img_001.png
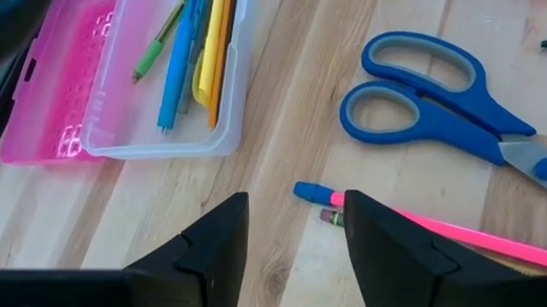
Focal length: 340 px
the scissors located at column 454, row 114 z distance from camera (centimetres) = 19
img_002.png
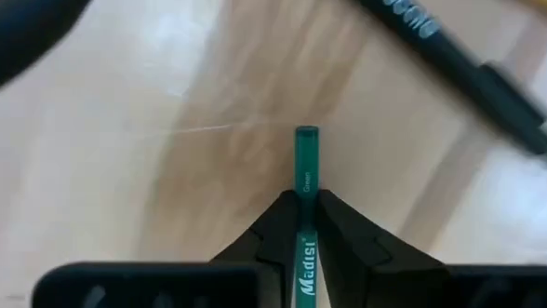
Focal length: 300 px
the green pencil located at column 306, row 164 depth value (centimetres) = 9
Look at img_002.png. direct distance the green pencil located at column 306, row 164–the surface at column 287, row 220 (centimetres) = 2
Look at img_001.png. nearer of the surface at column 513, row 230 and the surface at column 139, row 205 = surface at column 513, row 230
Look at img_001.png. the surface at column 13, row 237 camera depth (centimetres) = 33
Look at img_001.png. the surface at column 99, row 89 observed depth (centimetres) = 27
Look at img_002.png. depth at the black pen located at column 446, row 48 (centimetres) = 8
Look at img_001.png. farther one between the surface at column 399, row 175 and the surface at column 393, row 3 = surface at column 393, row 3
